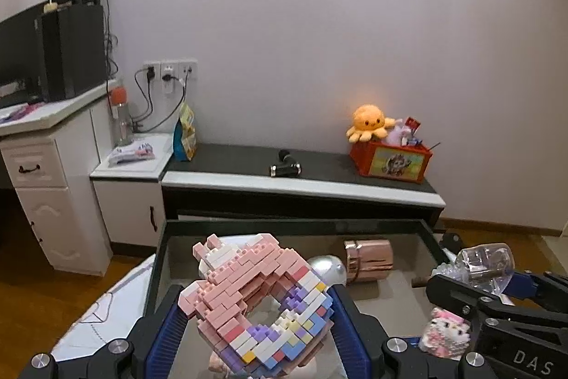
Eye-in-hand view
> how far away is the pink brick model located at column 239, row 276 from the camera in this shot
0.102m
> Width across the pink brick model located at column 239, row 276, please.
0.048m
